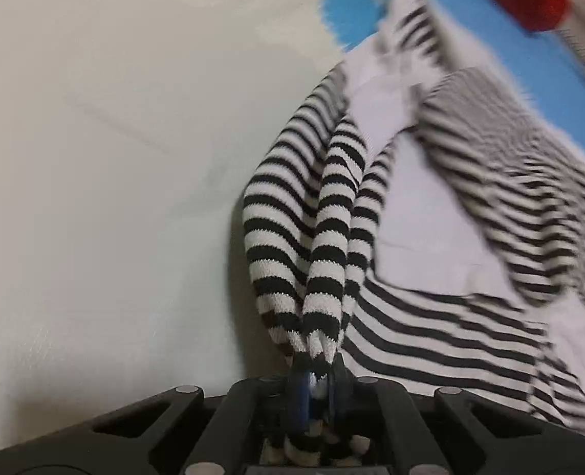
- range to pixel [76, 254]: 164 mm.
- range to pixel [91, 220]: 173 mm.
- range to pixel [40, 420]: 131 mm.
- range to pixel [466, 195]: 280 mm.
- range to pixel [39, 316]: 147 mm.
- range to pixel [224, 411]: 82 mm.
